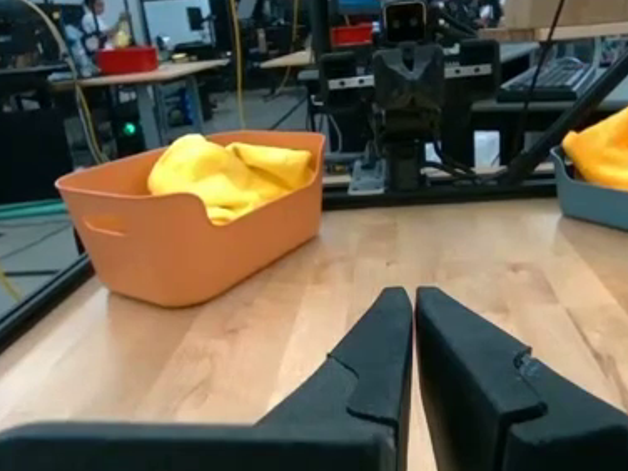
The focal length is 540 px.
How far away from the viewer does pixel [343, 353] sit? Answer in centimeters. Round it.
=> 8 centimeters
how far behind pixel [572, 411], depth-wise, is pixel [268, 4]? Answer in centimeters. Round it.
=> 519 centimeters
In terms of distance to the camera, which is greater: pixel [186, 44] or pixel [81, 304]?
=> Pixel [186, 44]
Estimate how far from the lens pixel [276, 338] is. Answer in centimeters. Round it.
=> 46 centimeters
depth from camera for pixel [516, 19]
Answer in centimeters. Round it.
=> 227 centimeters
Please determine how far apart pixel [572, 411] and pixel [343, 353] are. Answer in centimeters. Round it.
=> 3 centimeters
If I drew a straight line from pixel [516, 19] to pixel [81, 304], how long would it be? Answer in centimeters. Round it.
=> 227 centimeters
